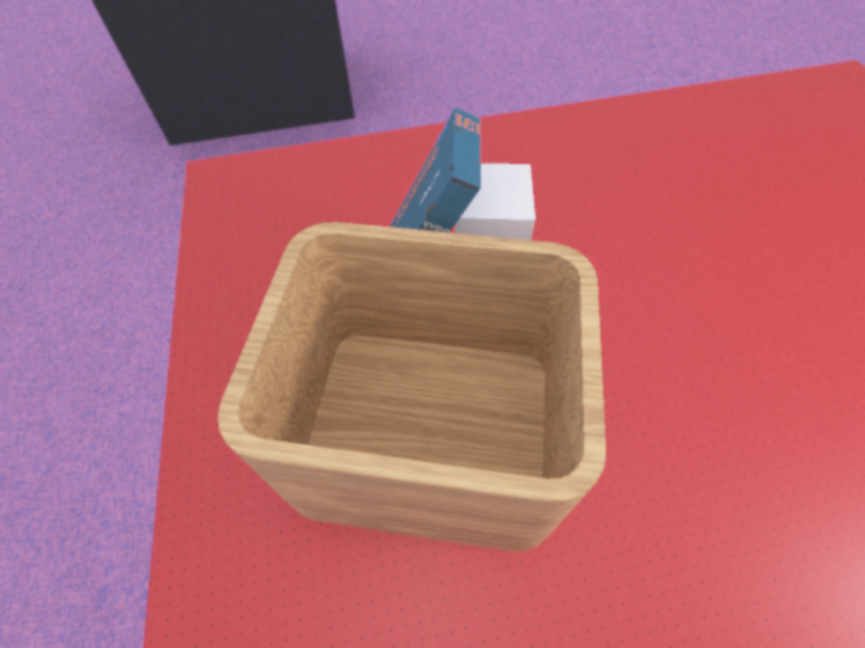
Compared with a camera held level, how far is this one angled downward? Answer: 56°
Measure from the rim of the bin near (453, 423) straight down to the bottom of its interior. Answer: 107mm
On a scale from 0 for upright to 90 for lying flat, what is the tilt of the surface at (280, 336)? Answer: 0°
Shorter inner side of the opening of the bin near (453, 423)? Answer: 122mm
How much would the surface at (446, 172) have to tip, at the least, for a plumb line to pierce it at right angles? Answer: 62°
